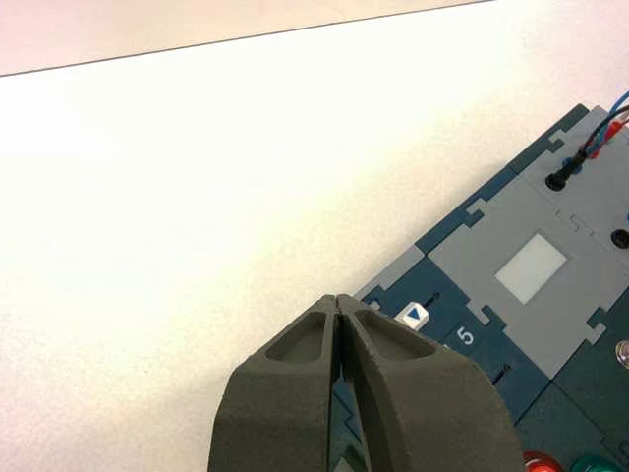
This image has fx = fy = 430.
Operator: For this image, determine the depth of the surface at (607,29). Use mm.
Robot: 388 mm
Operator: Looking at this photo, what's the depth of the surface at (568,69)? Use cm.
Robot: 36.2 cm
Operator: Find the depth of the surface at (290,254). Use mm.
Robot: 268 mm
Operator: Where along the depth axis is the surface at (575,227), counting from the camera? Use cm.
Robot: 28.5 cm
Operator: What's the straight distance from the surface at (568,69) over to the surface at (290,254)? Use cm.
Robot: 29.3 cm
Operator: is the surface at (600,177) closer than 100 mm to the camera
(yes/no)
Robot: no
